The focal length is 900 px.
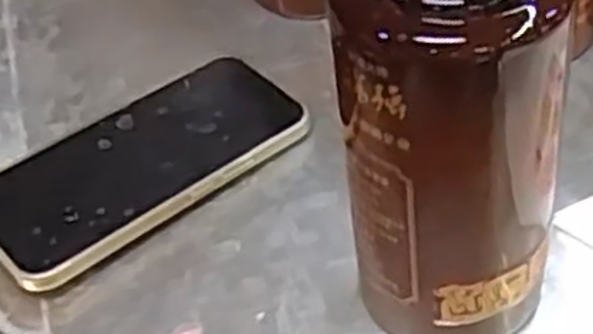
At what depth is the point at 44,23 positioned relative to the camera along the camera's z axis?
1.839 ft

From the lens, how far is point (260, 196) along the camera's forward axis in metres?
0.449

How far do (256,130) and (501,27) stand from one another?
0.213 metres

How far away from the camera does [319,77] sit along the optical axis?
1.646ft

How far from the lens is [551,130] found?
0.965ft

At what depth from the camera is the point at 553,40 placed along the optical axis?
266mm

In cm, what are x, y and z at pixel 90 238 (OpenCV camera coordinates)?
(-9.0, 3.2, 42.1)

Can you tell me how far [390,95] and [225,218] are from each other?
184mm

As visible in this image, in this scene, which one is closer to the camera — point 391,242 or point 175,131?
point 391,242

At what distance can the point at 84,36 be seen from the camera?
22.04 inches

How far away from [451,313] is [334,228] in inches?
3.67

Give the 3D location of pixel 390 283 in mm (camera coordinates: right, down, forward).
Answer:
(37, 45, 348)

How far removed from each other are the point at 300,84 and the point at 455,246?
205 mm

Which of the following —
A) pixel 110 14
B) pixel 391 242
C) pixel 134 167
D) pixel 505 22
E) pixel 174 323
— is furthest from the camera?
pixel 110 14

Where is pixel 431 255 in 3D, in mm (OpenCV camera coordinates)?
(49, 32, 327)

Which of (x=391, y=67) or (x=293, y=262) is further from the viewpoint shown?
(x=293, y=262)

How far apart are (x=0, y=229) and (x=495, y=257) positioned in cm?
22.8

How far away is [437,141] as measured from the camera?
28.4 centimetres

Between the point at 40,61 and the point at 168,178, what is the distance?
141mm

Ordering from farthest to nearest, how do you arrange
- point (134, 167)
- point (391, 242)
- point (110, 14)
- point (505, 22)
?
point (110, 14)
point (134, 167)
point (391, 242)
point (505, 22)

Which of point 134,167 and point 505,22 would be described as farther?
point 134,167

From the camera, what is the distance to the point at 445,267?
330mm

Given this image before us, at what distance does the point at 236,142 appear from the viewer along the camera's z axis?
451 millimetres
